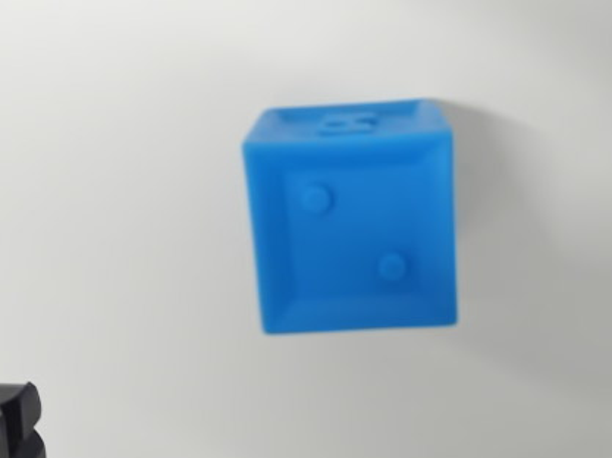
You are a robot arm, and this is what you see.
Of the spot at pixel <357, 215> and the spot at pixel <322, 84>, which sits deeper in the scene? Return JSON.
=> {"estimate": "spot at pixel <322, 84>"}
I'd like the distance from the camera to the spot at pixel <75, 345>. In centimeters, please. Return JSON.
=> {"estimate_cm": 26.5}
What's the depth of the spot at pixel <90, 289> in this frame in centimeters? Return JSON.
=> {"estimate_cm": 25.9}
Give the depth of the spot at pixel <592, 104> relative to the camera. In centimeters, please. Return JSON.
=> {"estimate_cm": 22.9}
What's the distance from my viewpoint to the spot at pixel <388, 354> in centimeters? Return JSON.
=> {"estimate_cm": 25.9}
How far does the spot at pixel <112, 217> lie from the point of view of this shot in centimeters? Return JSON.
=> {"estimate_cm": 25.1}
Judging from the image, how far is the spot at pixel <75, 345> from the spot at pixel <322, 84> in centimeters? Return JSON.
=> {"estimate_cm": 12.5}
